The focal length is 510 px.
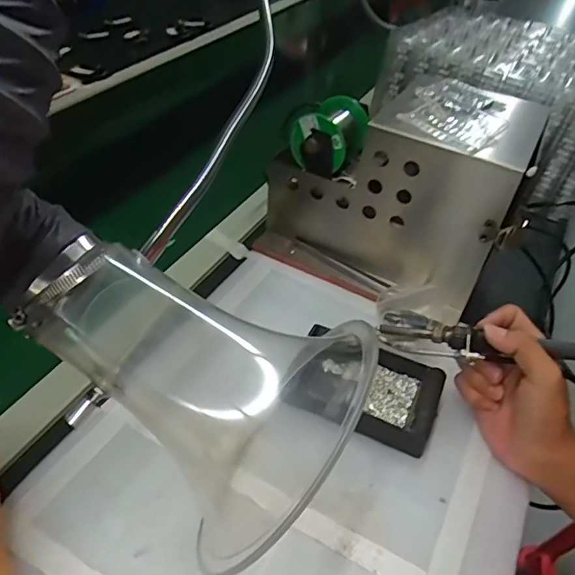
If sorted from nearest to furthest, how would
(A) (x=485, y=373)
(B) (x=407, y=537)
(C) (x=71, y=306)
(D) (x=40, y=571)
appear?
(C) (x=71, y=306) → (D) (x=40, y=571) → (B) (x=407, y=537) → (A) (x=485, y=373)

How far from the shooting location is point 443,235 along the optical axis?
0.49m

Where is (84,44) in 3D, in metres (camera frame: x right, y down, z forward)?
(-0.428, -0.511, 1.065)

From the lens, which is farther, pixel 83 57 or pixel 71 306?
pixel 83 57

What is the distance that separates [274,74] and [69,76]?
1.16 meters

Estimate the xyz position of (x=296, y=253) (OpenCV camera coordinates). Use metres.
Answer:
(0.010, -0.039, 0.578)

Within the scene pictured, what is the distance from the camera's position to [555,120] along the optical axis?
0.62 m

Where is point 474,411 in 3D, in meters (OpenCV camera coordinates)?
(0.160, 0.106, 0.431)

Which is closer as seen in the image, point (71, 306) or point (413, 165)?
point (71, 306)

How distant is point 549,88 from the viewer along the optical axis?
2.027ft

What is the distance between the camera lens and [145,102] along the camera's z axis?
103.2 centimetres

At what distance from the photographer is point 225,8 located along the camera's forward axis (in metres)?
1.48

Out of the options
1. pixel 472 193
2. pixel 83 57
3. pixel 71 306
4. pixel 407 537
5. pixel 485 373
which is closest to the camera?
pixel 71 306

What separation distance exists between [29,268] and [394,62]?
1.947ft

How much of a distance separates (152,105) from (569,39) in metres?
0.75

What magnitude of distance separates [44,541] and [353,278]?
14.30 inches

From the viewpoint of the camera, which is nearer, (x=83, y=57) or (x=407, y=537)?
(x=407, y=537)

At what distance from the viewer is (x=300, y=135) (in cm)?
53.2

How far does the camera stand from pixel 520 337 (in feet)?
1.25

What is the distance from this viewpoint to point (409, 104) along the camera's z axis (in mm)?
525

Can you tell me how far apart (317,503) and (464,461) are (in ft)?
0.43

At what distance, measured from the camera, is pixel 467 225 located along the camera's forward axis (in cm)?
47.6

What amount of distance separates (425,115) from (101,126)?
79.4 cm
